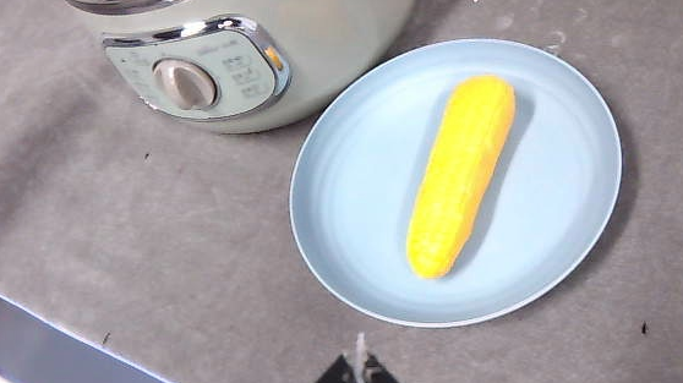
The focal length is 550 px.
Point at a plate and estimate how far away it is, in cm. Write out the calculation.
Location: (550, 197)
Edges: (303, 254), (610, 111)
Apparent size = sqrt((610 - 303)^2 + (254 - 111)^2) = 339 px
Real size ≈ 19.8 cm
Depth = focal length * real size / apparent size = 550 * 19.8 / 339 = 32.1 cm
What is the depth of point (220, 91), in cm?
35.4
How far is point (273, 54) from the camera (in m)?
0.34
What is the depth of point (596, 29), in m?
0.37
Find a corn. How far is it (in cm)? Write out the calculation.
Location: (476, 121)
Edges: (419, 275), (493, 76)
Apparent size = sqrt((493 - 419)^2 + (275 - 76)^2) = 212 px
Real size ≈ 13.0 cm
Depth = focal length * real size / apparent size = 550 * 13.0 / 212 = 33.7 cm
